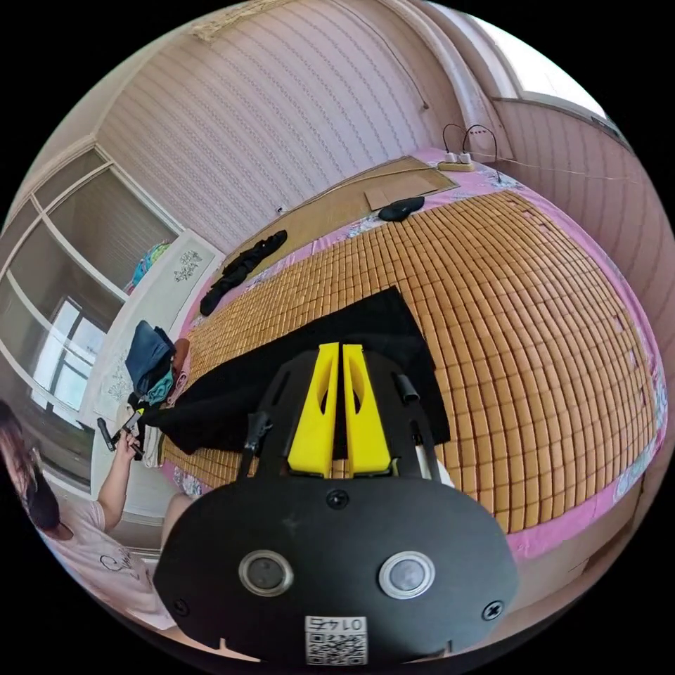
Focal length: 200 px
<question>Estimate the camera's range to pixel <196, 204>.
a: 132.2 centimeters b: 71.4 centimeters</question>
<answer>a</answer>
<question>Estimate the camera's range to pixel <463, 313>.
a: 34.7 centimeters b: 63.7 centimeters c: 117.0 centimeters</question>
<answer>a</answer>
<question>Estimate the camera's range to pixel <204, 257>.
a: 161.1 centimeters b: 334.4 centimeters</question>
<answer>a</answer>
